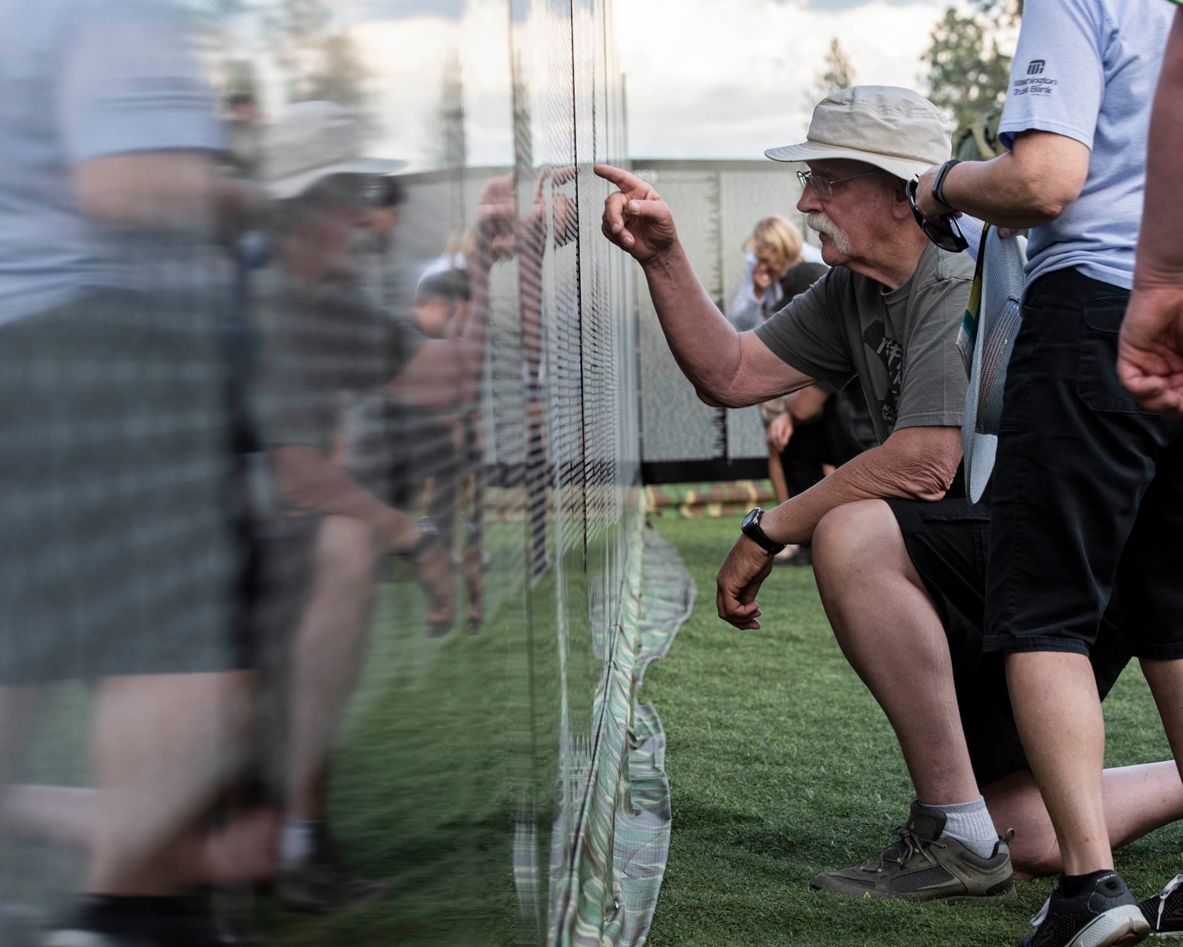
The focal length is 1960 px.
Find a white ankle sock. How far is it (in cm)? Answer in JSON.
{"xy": [970, 825], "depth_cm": 286.7}
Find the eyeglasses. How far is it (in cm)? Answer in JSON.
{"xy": [827, 182], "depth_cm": 318.4}
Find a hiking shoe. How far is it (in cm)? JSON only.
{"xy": [925, 866], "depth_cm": 286.3}
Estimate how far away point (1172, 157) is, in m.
2.141
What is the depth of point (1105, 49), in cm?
258.6
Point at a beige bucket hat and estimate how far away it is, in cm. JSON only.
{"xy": [875, 130], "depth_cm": 311.5}
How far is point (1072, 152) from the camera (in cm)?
255.1
